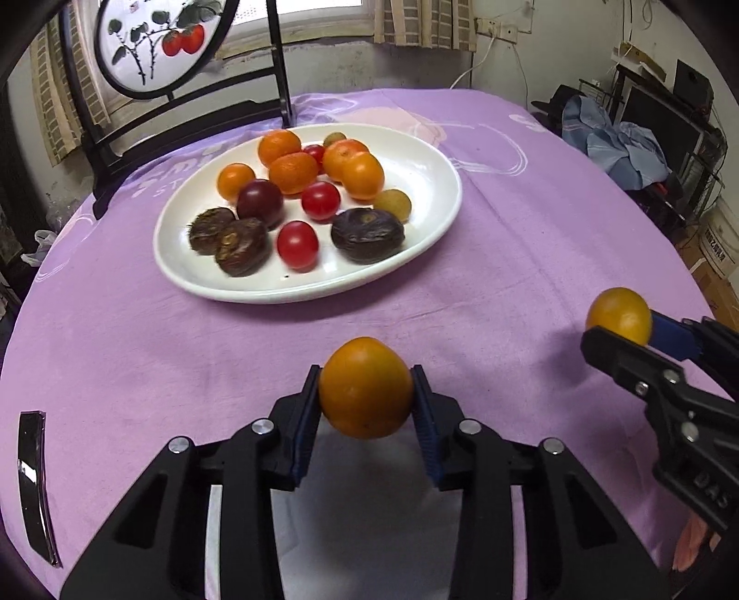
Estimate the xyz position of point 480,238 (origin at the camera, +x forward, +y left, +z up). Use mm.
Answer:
(205, -89, 51)

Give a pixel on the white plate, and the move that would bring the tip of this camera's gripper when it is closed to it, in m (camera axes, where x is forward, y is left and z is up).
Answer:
[429, 161], offset (0.103, -0.059, 0.165)

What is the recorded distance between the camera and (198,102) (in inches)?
27.10

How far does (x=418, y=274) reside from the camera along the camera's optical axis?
0.18 metres

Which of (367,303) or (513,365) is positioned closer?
(513,365)

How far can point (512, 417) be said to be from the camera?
0.421 feet

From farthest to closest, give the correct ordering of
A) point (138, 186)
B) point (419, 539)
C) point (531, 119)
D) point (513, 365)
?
point (531, 119), point (138, 186), point (513, 365), point (419, 539)

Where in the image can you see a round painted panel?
(153, 41)

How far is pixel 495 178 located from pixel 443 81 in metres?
0.93

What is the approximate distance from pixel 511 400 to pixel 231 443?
136mm

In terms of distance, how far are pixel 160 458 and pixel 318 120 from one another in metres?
0.44

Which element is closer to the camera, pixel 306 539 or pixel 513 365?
pixel 306 539

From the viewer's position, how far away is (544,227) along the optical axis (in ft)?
0.68

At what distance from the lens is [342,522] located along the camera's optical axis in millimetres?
103

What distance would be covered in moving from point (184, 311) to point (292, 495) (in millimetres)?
142

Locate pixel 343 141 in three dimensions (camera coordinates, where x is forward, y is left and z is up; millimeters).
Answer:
(225, 20, 145)

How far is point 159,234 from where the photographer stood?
17.8 centimetres

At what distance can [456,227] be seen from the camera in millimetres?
213

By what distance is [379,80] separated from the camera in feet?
2.59

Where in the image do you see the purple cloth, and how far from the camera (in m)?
(530, 221), 0.211 m
